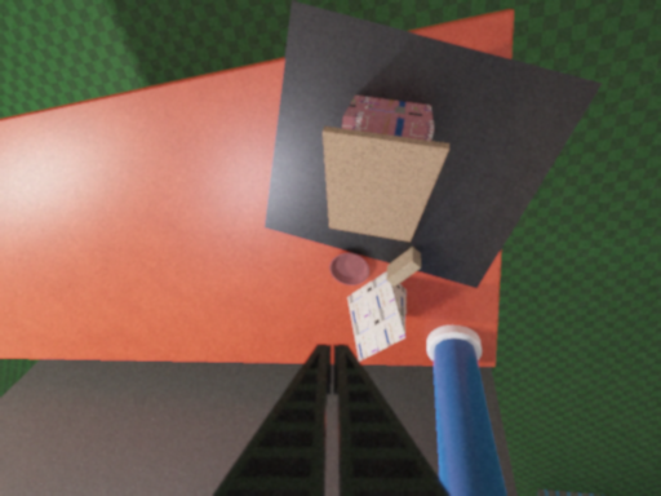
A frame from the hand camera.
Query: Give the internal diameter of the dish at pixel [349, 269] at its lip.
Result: Approximately 6 cm
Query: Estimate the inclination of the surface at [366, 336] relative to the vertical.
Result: Approximately 25 degrees
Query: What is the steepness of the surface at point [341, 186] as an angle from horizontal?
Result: Approximately 32 degrees
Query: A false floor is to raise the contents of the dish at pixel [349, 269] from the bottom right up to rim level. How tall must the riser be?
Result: Approximately 1 cm
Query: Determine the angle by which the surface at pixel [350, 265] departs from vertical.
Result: Approximately 90 degrees
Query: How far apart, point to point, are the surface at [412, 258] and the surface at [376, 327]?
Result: Approximately 12 cm
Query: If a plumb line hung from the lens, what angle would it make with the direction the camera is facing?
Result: Approximately 36 degrees
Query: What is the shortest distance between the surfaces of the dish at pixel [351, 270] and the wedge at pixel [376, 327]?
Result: Approximately 2 cm
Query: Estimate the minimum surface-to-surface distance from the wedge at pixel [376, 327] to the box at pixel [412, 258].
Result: Approximately 1 cm
